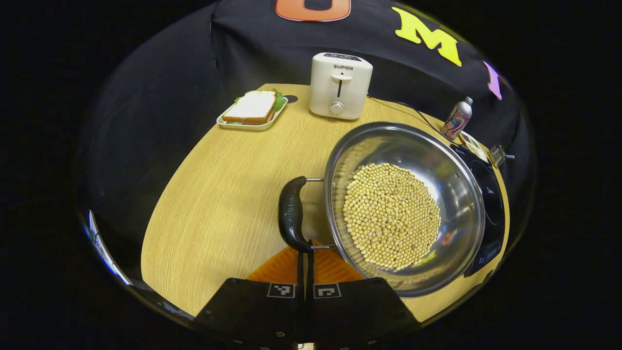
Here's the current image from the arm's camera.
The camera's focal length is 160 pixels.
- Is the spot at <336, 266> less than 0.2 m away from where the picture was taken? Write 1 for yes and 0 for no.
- 1
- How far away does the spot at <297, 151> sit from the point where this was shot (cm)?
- About 25.1 cm
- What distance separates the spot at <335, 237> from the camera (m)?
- About 0.114 m
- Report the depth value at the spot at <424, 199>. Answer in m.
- About 0.203 m
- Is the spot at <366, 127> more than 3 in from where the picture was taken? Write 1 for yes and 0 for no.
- 1
